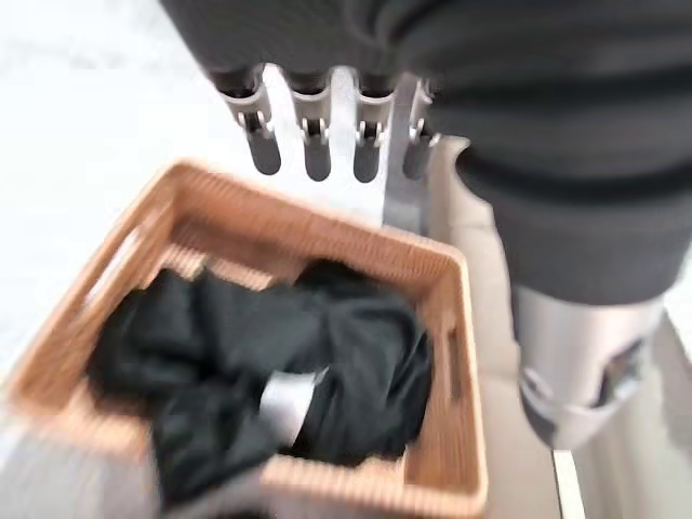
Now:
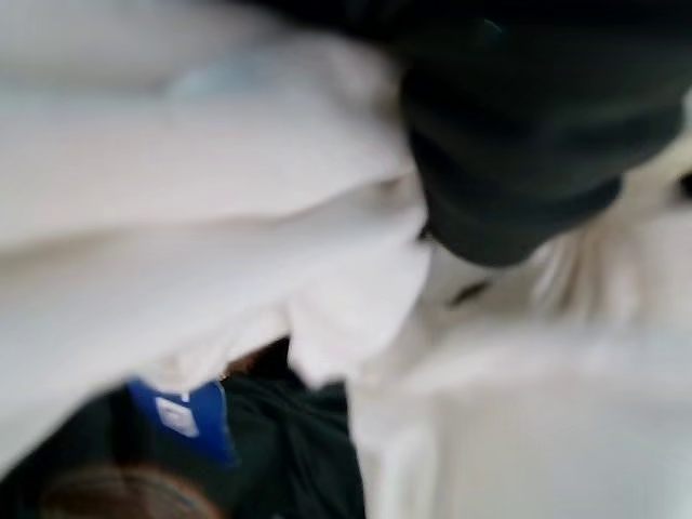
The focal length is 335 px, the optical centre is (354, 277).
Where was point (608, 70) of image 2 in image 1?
on the gripper
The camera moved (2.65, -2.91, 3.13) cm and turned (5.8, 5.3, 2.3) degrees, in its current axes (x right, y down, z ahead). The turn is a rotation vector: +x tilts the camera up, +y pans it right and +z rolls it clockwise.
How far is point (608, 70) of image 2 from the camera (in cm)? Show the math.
Match in image 1: it moves with the camera, so can't triangulate
Estimated depth ≈ 4.6 cm
